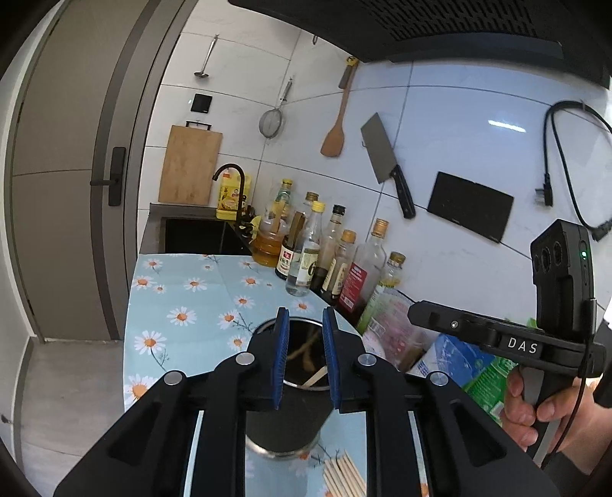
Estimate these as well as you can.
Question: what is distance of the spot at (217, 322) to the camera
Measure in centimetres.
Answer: Its depth is about 43.5 cm.

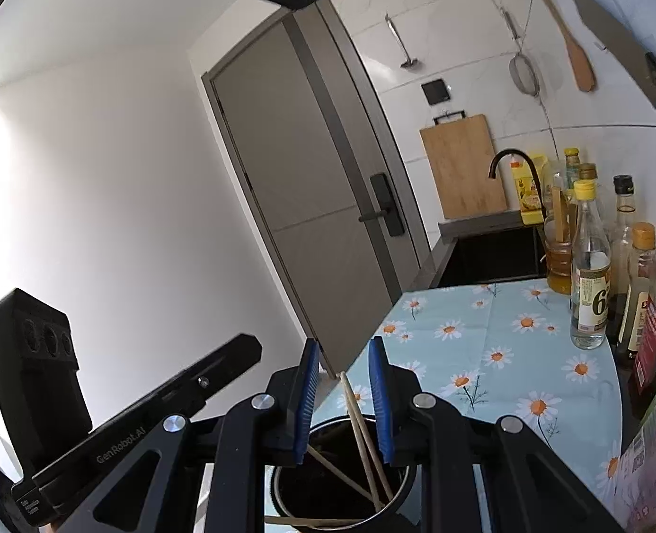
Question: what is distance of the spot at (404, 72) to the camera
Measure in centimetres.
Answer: Its depth is about 89.6 cm.

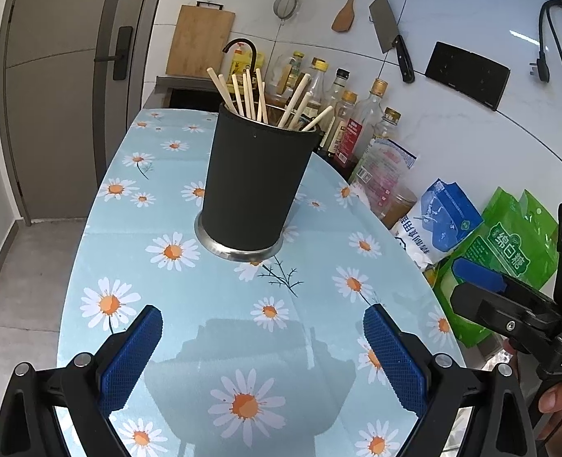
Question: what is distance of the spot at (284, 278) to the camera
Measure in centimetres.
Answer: Its depth is about 29.7 cm.

